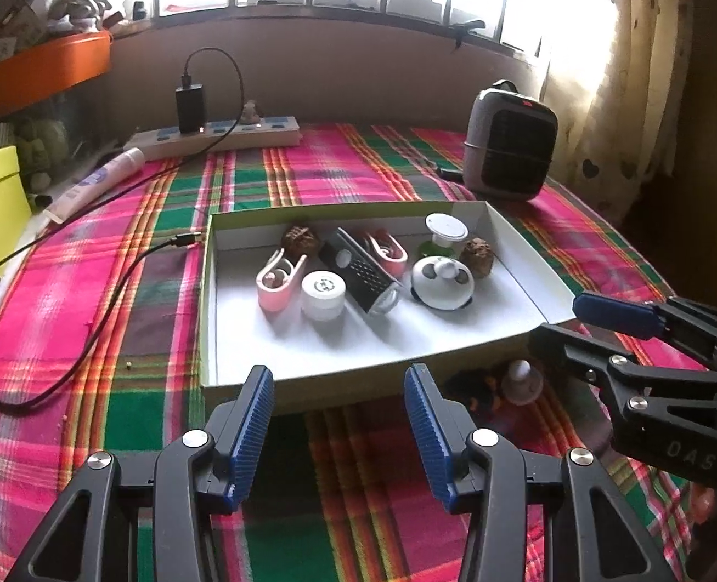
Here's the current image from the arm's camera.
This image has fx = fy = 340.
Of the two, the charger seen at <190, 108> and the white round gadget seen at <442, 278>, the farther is the charger.
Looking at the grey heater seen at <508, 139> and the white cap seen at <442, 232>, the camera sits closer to the white cap.
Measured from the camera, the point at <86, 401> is 14.2cm away.
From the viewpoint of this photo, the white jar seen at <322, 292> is 20.4cm away.
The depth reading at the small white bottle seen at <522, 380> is 17.6cm.
